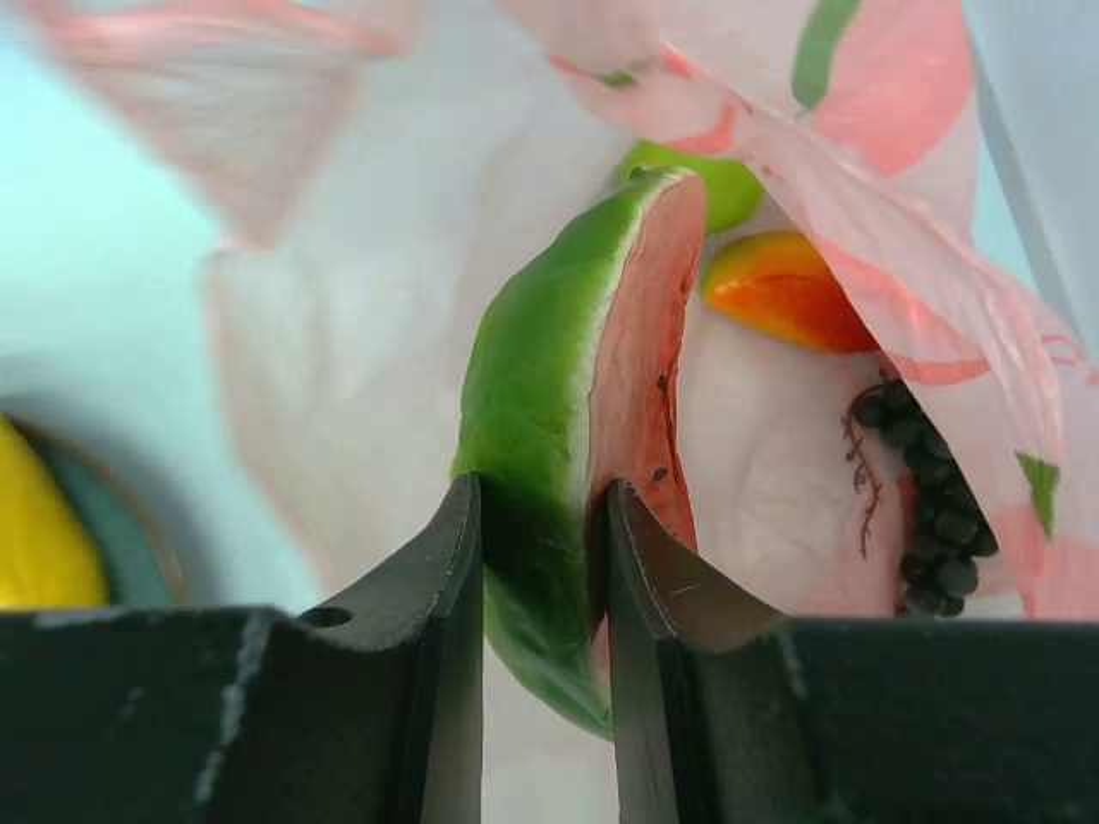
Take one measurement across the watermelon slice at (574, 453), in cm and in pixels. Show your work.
True size ≈ 11.0 cm
Opposite edges: (566, 718), (582, 214)
Size in pixels = √((582 − 566)² + (718 − 214)²) = 504 px
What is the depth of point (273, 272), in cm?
32.5
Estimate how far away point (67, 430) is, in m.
0.297
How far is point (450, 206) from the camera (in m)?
0.346
